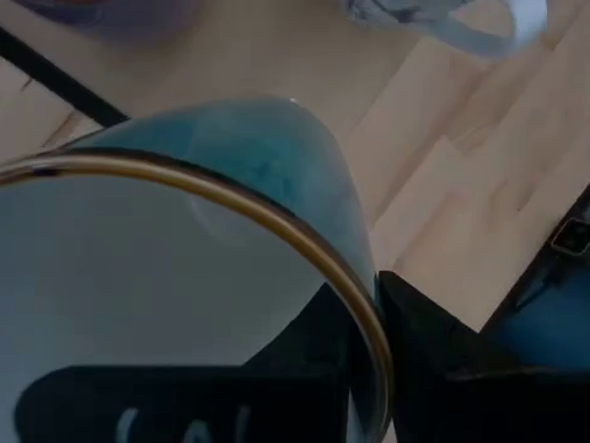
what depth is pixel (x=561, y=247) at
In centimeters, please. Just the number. 43.9
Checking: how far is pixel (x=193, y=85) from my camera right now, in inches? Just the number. 14.5
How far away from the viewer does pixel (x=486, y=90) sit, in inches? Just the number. 16.4
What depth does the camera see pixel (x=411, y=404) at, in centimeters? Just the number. 7.2
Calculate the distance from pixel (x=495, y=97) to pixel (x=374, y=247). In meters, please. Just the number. 0.214
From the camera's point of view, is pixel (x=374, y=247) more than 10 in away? yes
